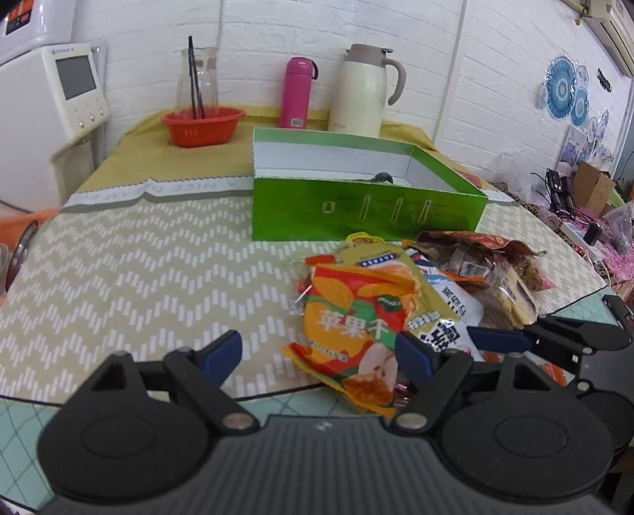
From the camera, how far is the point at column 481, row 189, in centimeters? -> 58.3cm.
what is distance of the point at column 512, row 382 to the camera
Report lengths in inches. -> 2.7in.
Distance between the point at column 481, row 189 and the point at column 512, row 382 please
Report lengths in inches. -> 24.6in.
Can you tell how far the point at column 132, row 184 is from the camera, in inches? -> 14.1in.
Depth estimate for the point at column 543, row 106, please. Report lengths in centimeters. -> 86.1cm.
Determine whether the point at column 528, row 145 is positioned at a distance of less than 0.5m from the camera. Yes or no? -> No.
